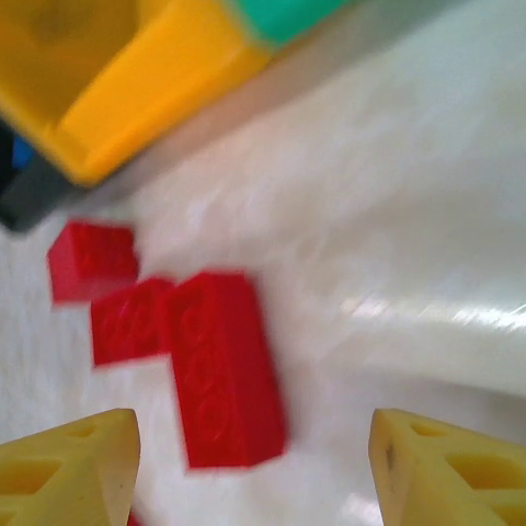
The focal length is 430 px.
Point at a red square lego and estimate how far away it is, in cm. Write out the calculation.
Position in the image: (124, 317)
Endpoints: (131, 286), (135, 358)
Span in the image = sqrt((135 - 131)^2 + (358 - 286)^2) = 72 px
Actual span ≈ 3.0 cm
Distance = focal length * actual span / span in the image = 430 * 3.0 / 72 = 17.9 cm
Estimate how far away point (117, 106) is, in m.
0.159
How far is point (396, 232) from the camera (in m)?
0.118
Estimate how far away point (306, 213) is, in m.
0.142
